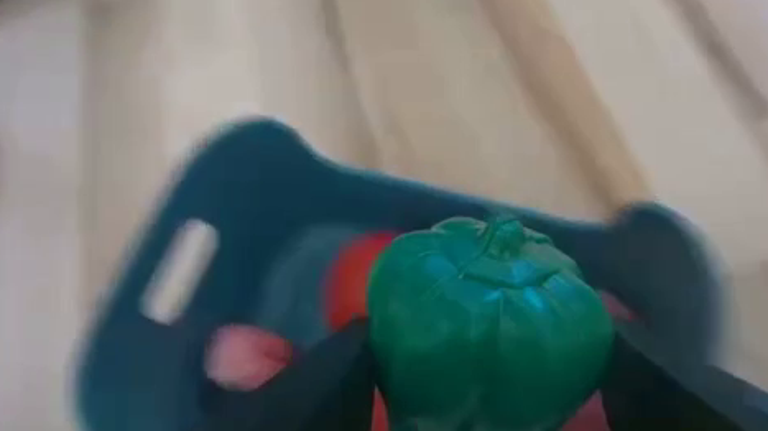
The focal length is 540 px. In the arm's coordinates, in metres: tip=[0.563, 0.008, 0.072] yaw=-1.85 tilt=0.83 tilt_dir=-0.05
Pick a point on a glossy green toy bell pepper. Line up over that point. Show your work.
Glossy green toy bell pepper: pixel (487, 344)
Going straight down, the gripper lands at: (491, 334)
Error right in the image ≈ 0.003 m
Error up in the image ≈ -0.008 m
Image right, in the arm's axes = (cos(yaw), sin(yaw)) = (cos(-1.85), sin(-1.85)) = (-0.276, -0.961)
Image up, in the arm's axes = (-sin(yaw), cos(yaw)) = (0.961, -0.276)
Move = error right * image right + error up * image up = 0.003 * (-0.276, -0.961) + (-0.008) * (0.961, -0.276) = (-0.009, -0.001) m
Target = tip + move = (0.563, 0.008) + (-0.009, -0.001) = (0.554, 0.007) m
Length of the move = sqrt((-0.009)^2 + (-0.001)^2) = 0.009 m
Lined up before the move (within 0.02 m)? 0.009 < 0.02, so yes
